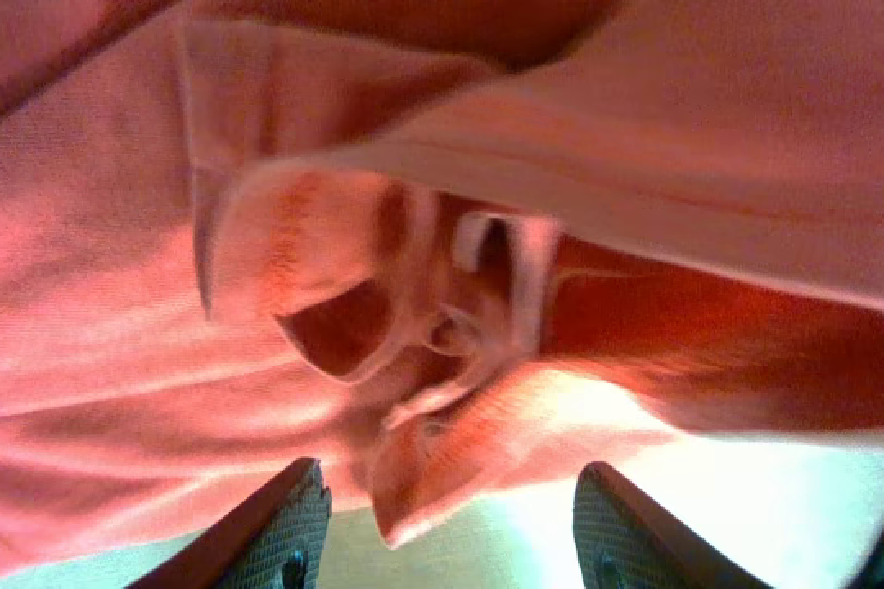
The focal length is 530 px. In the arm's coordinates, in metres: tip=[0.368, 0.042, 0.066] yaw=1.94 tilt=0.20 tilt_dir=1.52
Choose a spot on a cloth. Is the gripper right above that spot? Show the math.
Cloth: at (87, 447)
Going straight down, the gripper lands at: (409, 309)
Error right in the image ~ -0.100 m
Error up in the image ~ -0.043 m
Image right, in the arm's axes = (cos(yaw), sin(yaw)) = (cos(1.94), sin(1.94)) = (-0.361, 0.933)
Image up, in the arm's axes = (-sin(yaw), cos(yaw)) = (-0.933, -0.361)
Move = error right * image right + error up * image up = -0.100 * (-0.361, 0.933) + (-0.043) * (-0.933, -0.361) = (0.076, -0.078) m
Goal = tip + move = (0.368, 0.042) + (0.076, -0.078) = (0.444, -0.036) m
Length of the move = sqrt(0.076**2 + (-0.078)**2) = 0.109 m
Lined up (within 0.02 m)? 0.109 >= 0.02, so no
